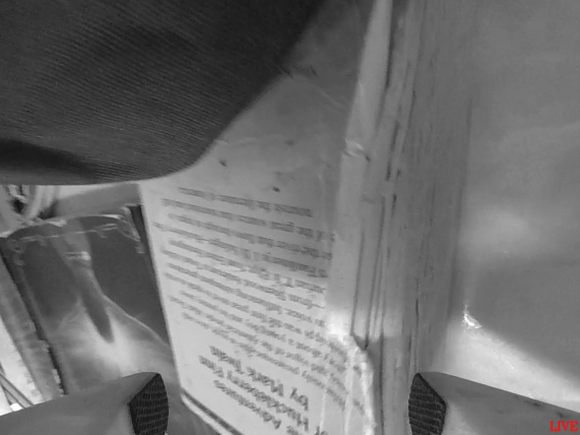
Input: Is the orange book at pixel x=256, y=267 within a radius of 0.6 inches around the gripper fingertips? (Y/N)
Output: N
